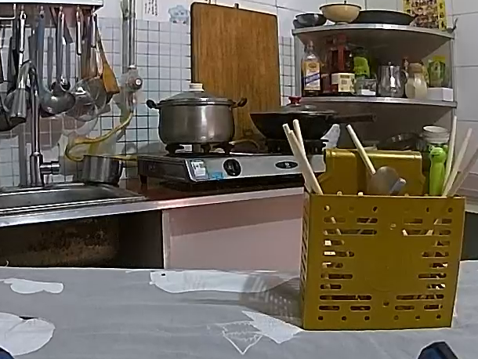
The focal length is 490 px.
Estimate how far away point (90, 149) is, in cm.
163.3
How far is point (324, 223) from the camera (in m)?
0.427
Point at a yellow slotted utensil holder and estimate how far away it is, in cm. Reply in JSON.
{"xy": [380, 261], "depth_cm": 42.8}
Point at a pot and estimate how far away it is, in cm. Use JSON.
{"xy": [198, 116], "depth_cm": 146.9}
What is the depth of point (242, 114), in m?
1.976
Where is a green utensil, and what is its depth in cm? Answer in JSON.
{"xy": [437, 171], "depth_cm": 46.7}
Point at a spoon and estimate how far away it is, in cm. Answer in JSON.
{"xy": [386, 180], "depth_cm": 43.4}
